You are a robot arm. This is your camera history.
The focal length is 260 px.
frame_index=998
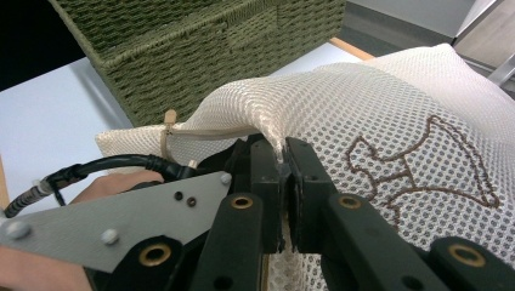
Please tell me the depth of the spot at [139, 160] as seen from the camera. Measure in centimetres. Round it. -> 15 cm.
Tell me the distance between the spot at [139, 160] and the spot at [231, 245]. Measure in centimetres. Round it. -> 11 cm.
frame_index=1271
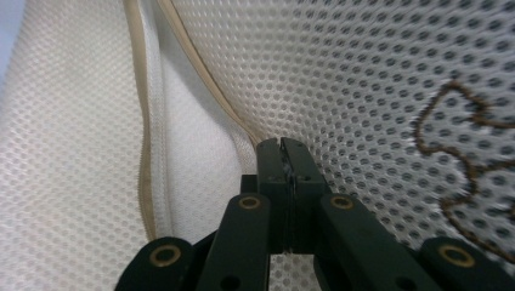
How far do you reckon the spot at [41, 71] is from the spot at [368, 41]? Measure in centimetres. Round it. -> 16 cm.
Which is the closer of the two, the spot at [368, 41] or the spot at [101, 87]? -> The spot at [368, 41].
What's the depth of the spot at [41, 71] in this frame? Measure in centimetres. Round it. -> 14 cm.
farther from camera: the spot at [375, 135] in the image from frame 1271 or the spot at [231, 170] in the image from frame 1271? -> The spot at [231, 170] in the image from frame 1271.
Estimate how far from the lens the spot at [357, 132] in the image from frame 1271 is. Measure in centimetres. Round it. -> 9 cm.
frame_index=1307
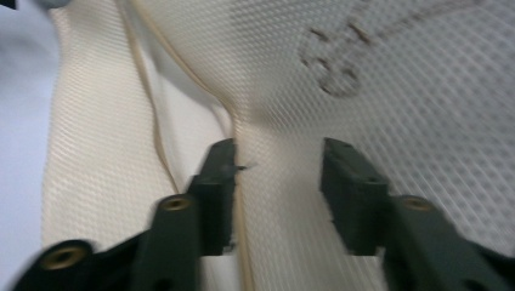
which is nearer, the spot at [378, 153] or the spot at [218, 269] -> The spot at [378, 153].
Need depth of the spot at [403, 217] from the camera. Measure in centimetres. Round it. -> 6 cm.
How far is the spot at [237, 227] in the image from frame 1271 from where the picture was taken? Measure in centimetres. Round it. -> 6 cm.
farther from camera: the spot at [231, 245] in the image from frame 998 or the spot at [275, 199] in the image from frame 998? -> The spot at [275, 199] in the image from frame 998.
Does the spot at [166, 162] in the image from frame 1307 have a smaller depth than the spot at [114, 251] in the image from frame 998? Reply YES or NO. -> NO.
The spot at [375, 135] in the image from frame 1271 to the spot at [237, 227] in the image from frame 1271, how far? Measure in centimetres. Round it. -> 5 cm.
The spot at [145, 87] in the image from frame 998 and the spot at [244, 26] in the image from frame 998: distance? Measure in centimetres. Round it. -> 14 cm.
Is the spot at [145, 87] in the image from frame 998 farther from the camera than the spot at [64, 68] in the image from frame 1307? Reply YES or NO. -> YES.
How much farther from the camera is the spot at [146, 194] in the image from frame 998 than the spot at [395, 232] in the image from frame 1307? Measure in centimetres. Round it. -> 5 cm.
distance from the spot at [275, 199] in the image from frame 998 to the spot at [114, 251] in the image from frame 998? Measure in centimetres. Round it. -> 7 cm.
